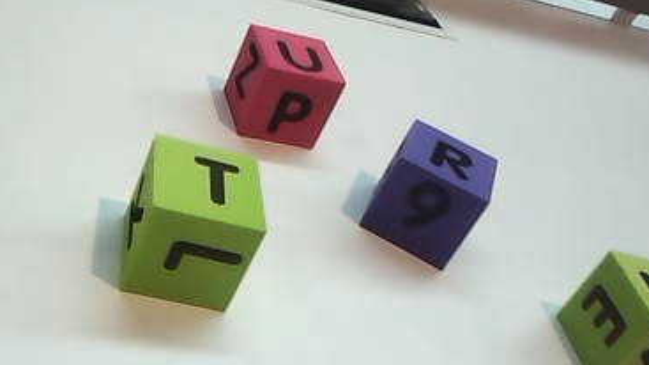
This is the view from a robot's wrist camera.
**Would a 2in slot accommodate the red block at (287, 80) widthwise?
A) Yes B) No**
B) No

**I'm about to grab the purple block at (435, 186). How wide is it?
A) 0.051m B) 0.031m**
A) 0.051m

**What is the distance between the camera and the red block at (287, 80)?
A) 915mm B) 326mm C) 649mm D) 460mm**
D) 460mm

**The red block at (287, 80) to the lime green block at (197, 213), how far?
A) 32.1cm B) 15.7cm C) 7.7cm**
B) 15.7cm

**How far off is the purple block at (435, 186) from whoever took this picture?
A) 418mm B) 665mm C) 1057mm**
A) 418mm

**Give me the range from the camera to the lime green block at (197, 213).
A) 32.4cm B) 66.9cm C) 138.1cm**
A) 32.4cm

